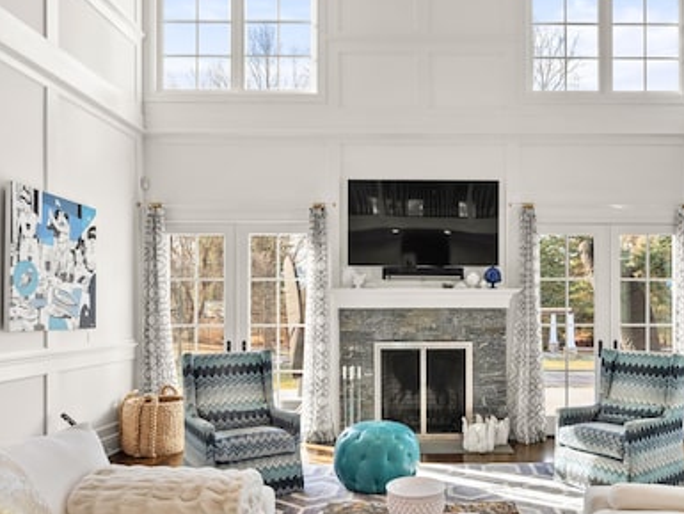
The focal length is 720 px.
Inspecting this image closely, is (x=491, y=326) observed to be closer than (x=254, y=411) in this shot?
No

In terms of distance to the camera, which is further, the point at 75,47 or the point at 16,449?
the point at 75,47

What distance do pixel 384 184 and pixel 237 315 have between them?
6.13 feet

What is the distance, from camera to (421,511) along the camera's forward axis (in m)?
2.70

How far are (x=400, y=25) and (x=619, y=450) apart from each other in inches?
170

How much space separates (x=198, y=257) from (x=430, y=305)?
2273mm

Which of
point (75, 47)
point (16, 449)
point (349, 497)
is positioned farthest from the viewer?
point (75, 47)

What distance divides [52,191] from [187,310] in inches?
77.1

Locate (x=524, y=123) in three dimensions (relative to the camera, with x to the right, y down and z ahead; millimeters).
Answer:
(1717, -1249, 6666)

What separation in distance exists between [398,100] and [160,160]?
7.62 ft

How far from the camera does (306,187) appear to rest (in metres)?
6.91

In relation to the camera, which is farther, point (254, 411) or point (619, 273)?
point (619, 273)

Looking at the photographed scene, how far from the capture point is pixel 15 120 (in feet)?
16.6

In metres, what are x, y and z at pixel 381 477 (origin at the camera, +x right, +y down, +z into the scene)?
(0.26, 1.42, 4.63)

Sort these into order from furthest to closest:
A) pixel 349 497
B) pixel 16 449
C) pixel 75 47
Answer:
pixel 75 47 → pixel 349 497 → pixel 16 449

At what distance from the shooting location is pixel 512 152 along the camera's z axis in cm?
670

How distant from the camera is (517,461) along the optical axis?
5622 millimetres

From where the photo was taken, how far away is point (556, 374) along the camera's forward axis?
6606 mm

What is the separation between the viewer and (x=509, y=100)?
6.72 meters

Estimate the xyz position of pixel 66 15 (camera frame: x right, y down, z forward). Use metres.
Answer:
(-2.03, -1.80, 5.72)

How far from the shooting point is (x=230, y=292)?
7.03 meters

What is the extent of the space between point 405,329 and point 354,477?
213 centimetres

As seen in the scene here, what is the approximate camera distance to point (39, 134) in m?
5.36
